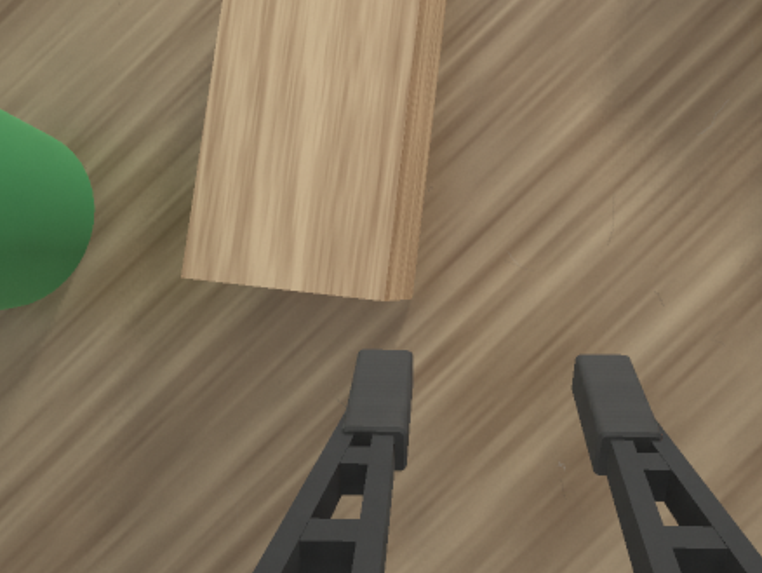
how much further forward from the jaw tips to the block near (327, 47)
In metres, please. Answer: 0.07 m
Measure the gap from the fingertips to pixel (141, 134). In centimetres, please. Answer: 16 cm
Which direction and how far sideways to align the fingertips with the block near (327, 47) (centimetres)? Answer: Left by 4 cm
